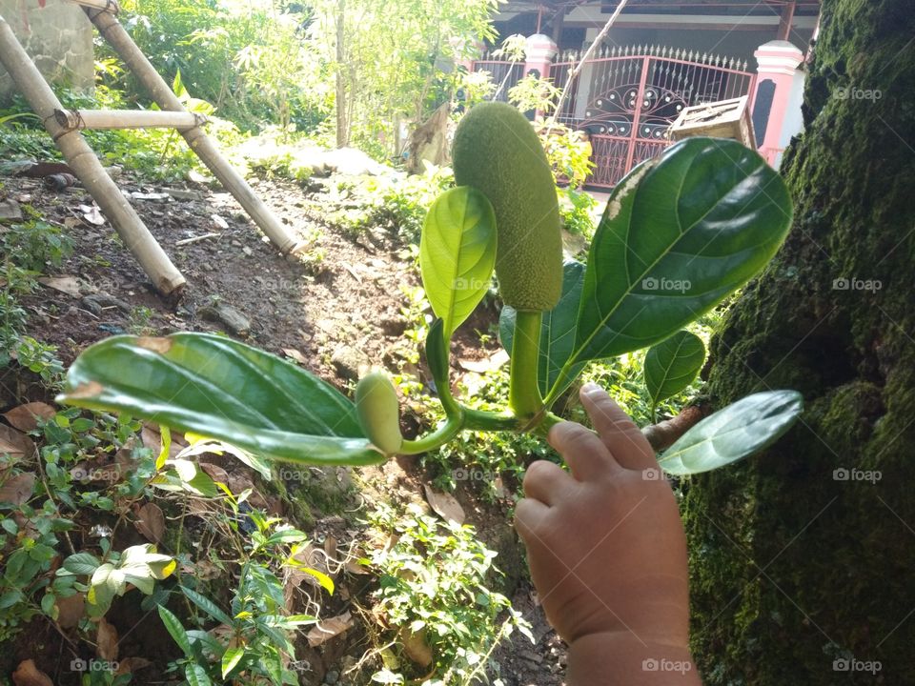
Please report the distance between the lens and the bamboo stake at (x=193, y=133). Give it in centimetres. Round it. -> Around 368 centimetres.
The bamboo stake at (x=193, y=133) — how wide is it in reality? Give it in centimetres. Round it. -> Around 7 centimetres.
